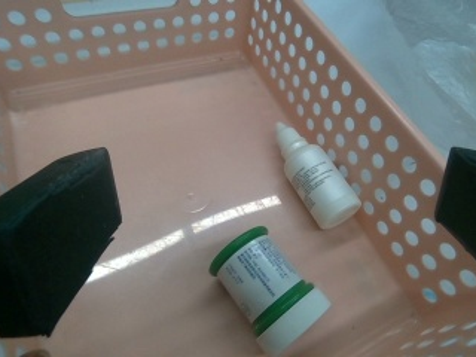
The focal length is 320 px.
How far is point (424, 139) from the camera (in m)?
0.162
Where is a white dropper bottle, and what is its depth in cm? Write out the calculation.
Pixel: (316, 185)
Edge pixels: (293, 185), (329, 159)
Size in pixels = sqrt((329 - 293)**2 + (185 - 159)**2) = 44 px
Actual size ~ 2.9 cm
Distance from the camera = focal length * actual size / size in pixels = 320 * 2.9 / 44 = 21.1 cm
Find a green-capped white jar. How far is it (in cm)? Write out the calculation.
Pixel: (268, 287)
Edge pixels: (226, 245), (303, 332)
Size in pixels = sqrt((303 - 226)**2 + (332 - 245)**2) = 116 px
Actual size ~ 5.4 cm
Distance from the camera = focal length * actual size / size in pixels = 320 * 5.4 / 116 = 14.9 cm
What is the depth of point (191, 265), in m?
0.191
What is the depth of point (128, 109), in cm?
24.8
